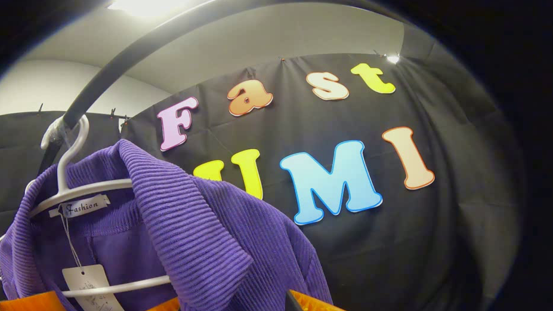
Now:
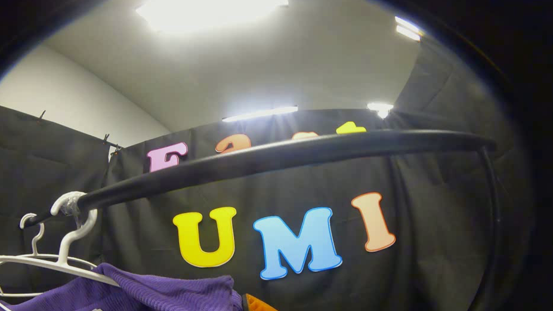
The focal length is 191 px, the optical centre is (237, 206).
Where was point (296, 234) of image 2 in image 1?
[329, 170]
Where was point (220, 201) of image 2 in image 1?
[241, 146]
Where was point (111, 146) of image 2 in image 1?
[120, 118]
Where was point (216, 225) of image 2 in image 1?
[240, 170]
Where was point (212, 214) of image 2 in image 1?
[234, 159]
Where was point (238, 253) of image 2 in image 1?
[267, 198]
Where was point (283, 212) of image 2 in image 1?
[310, 148]
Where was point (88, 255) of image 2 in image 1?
hidden
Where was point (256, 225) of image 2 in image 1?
[283, 163]
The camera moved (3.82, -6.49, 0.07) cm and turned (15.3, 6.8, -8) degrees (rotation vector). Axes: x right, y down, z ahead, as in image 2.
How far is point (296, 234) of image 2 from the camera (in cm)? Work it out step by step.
Same point in image 1: (329, 170)
Lens distortion: too large to triangulate
Depth by eye ≈ 84.2 cm
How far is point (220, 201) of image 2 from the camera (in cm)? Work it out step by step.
Same point in image 1: (241, 146)
Lens distortion: too large to triangulate
Depth by eye ≈ 98.1 cm
